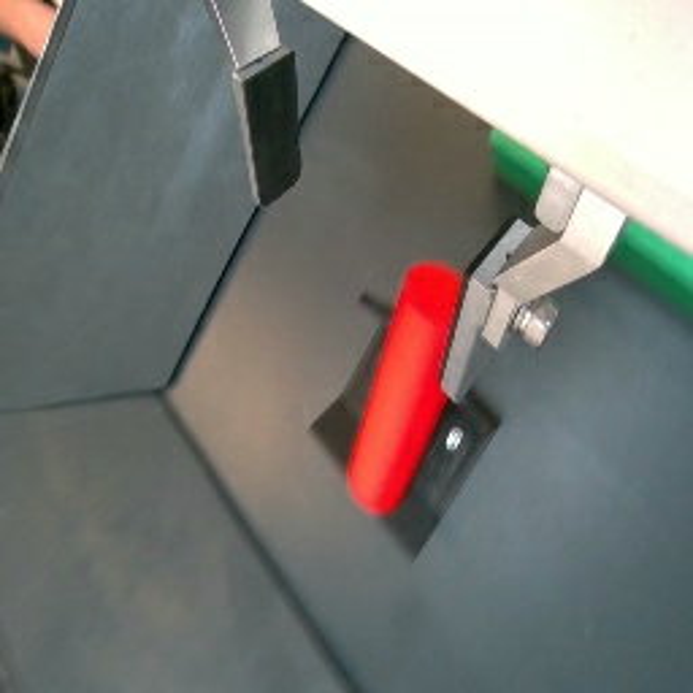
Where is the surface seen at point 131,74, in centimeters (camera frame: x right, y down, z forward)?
(-19.3, -19.0, 38.9)

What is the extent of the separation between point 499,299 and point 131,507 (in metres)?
0.428

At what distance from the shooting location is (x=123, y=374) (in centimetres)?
47.3

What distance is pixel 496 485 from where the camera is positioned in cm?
34.4

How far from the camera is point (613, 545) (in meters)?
0.310

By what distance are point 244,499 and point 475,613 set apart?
0.772ft

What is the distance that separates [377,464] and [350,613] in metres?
0.145

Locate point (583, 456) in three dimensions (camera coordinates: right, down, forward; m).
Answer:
(0.187, 0.063, 0.320)

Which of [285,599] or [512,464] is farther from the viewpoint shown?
[285,599]

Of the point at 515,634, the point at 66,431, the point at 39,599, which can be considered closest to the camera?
the point at 515,634

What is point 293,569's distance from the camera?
16.33 inches

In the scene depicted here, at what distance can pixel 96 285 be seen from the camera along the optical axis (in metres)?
0.438

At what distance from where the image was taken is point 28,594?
380mm

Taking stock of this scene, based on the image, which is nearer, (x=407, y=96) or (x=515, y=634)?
(x=515, y=634)

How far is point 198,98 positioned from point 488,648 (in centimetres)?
45.0

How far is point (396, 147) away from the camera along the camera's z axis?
393mm

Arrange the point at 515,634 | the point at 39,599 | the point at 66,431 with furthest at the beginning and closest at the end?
1. the point at 66,431
2. the point at 39,599
3. the point at 515,634

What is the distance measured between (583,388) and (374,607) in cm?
22.6

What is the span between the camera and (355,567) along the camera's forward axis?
1.277 feet

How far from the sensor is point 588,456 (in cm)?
31.9

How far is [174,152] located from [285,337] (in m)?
0.175

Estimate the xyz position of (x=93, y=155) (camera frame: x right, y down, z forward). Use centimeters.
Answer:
(-23.6, -13.8, 40.3)
